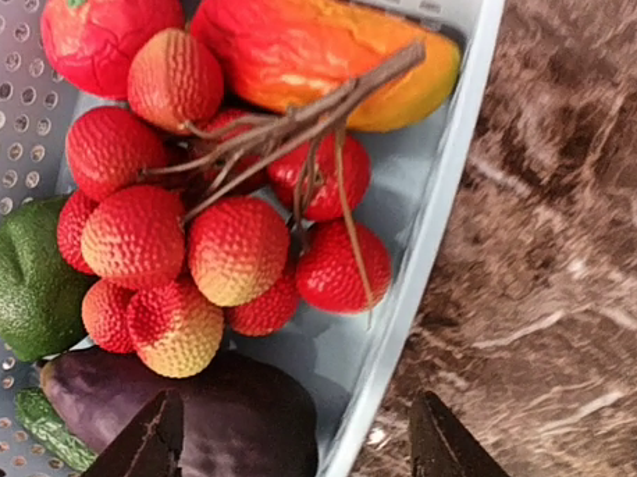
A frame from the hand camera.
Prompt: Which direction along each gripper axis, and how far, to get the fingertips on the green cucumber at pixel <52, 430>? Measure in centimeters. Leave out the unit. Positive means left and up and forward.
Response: [12.9, -12.4, 6.4]

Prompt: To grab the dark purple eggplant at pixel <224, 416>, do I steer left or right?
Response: left

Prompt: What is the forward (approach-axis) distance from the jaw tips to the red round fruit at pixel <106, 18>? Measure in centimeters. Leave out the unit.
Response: 12.4

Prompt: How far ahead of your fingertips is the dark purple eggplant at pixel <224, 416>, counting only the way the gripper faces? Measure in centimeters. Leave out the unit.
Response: 4.3

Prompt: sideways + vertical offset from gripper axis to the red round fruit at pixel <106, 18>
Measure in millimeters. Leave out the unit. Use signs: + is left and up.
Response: [77, 68]

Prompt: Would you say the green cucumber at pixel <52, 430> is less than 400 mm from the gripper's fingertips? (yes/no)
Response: Yes.

